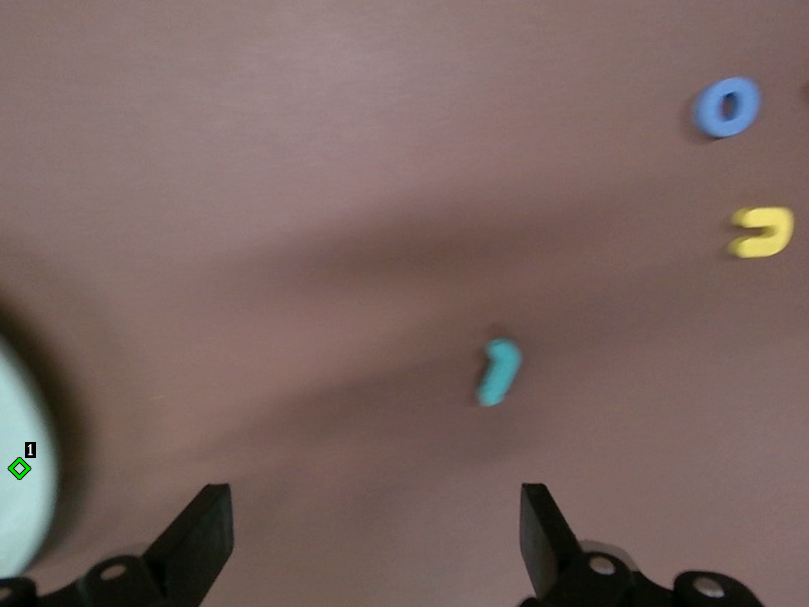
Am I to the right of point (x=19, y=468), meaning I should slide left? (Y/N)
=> Y
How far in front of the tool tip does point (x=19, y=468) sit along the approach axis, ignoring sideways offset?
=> around 6.5 cm
